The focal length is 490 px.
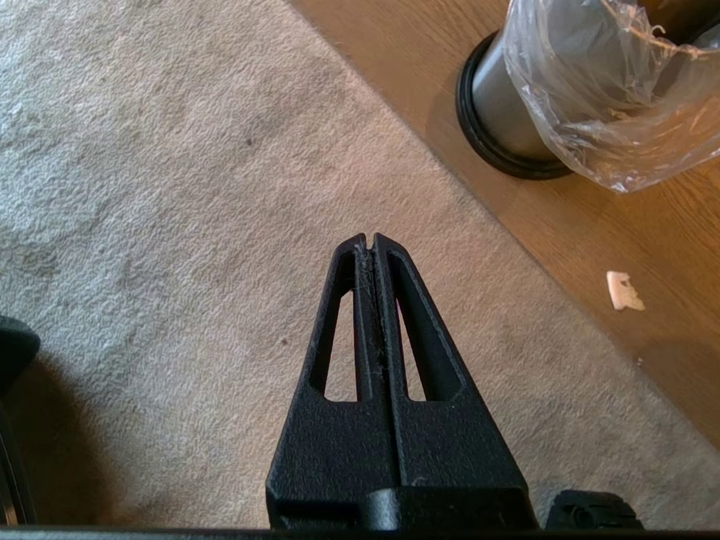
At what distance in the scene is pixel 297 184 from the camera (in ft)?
2.260

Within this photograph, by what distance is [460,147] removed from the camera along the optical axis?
72.4cm

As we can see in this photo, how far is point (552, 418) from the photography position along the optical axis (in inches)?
26.74

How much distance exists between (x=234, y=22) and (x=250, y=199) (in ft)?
0.887

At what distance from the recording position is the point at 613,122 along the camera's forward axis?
0.491 metres

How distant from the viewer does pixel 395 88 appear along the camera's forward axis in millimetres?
726

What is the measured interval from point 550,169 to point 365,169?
26.2 centimetres

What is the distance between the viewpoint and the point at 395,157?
27.90 inches

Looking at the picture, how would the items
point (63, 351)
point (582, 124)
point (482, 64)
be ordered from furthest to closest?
point (482, 64)
point (63, 351)
point (582, 124)

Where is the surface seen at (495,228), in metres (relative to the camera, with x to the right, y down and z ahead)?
(0.190, -0.058, 0.709)

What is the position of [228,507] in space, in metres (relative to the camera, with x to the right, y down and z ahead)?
(-0.173, 0.311, 0.623)

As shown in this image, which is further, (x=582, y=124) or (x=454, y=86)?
(x=454, y=86)

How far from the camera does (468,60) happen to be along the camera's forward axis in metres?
0.720

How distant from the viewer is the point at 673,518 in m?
0.678

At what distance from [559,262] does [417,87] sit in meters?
0.327

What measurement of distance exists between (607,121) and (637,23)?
102mm

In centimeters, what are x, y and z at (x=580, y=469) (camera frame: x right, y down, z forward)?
(29.7, 26.9, 67.3)

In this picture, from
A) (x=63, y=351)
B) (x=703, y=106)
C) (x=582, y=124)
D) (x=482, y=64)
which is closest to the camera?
(x=703, y=106)

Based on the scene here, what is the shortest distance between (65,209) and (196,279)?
210mm

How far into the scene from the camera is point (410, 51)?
73.8cm

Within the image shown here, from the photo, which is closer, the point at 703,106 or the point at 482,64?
the point at 703,106

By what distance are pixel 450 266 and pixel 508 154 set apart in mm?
179
